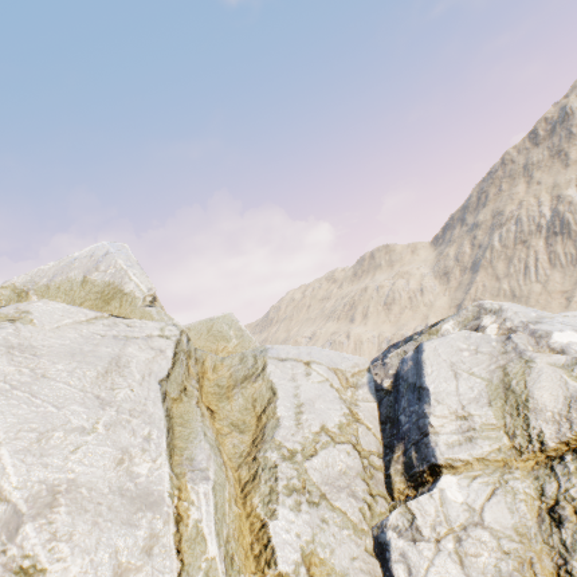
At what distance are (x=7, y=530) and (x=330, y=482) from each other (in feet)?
17.6

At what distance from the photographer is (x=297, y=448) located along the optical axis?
8.39 metres

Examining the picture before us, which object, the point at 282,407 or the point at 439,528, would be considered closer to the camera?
the point at 439,528

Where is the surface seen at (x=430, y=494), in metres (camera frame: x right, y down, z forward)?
(2.37, 3.50, 7.21)

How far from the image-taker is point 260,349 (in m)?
10.9

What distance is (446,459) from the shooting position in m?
7.68

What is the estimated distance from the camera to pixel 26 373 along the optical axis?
272 inches

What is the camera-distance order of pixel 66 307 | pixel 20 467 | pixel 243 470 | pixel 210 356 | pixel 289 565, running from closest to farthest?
pixel 20 467 < pixel 289 565 < pixel 243 470 < pixel 66 307 < pixel 210 356

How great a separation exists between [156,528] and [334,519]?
326 cm

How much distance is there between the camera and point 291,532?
6778 mm

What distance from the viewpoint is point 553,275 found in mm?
61205

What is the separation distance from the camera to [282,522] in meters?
6.85

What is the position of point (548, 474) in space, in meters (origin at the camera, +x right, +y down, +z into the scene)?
(4.10, 2.98, 6.92)

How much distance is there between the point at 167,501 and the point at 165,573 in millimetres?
1011

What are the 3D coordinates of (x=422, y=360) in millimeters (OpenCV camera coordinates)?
(2893, 1609, 9506)

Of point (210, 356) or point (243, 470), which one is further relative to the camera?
point (210, 356)

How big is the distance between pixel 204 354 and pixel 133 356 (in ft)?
7.84

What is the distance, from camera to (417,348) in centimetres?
1008

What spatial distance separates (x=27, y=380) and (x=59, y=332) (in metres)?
1.52

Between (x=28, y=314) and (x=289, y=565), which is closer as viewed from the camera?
(x=289, y=565)

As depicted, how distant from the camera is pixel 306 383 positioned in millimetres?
10325

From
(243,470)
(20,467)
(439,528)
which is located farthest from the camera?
(243,470)

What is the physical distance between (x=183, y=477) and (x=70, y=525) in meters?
1.91
